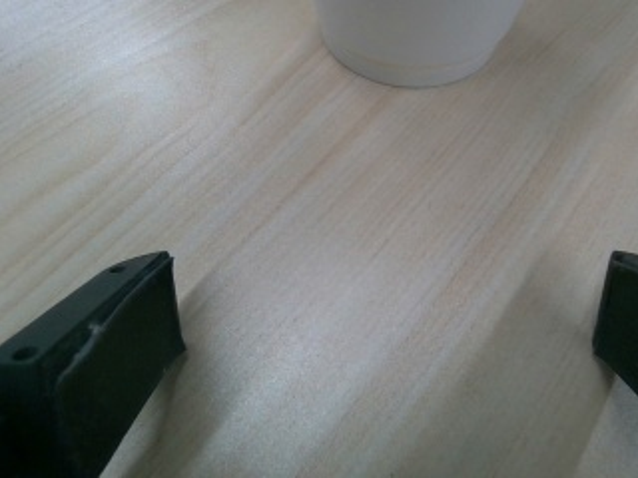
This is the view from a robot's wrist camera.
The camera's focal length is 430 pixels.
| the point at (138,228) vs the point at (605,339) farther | the point at (138,228) |
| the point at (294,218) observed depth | 0.11 m |
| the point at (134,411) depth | 0.07 m |
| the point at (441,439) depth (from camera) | 0.09 m |
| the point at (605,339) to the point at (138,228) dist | 0.11 m |
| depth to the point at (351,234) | 0.11 m |
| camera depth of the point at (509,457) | 0.09 m |
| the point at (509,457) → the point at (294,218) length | 0.07 m |
